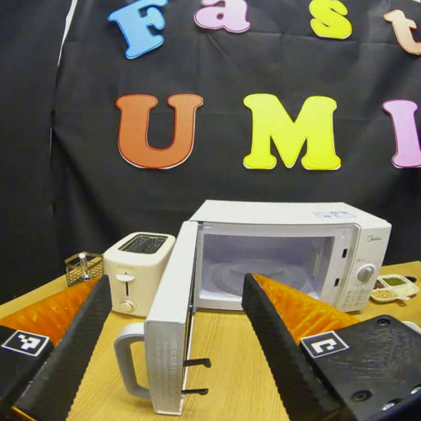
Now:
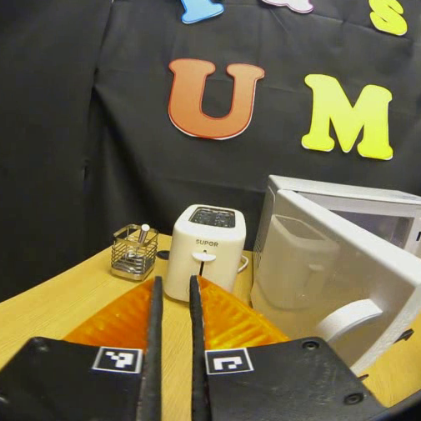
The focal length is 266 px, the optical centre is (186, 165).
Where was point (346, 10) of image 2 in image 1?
[285, 21]
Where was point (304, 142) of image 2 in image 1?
[246, 163]
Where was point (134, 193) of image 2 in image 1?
[97, 222]
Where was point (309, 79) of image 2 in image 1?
[248, 100]
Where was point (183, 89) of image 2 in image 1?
[130, 125]
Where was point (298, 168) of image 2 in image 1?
[243, 188]
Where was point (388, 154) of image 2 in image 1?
[335, 164]
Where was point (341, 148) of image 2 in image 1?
[284, 164]
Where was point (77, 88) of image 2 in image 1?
[36, 132]
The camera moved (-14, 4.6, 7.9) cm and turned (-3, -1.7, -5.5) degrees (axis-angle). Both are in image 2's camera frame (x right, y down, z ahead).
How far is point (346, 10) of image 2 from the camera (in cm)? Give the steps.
Same point in image 1: (285, 21)
Lens distortion: too large to triangulate
Depth by eye ≈ 70.9 cm
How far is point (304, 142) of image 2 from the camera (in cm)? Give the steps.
Same point in image 1: (246, 163)
Lens distortion: too large to triangulate
Depth by eye ≈ 76.5 cm
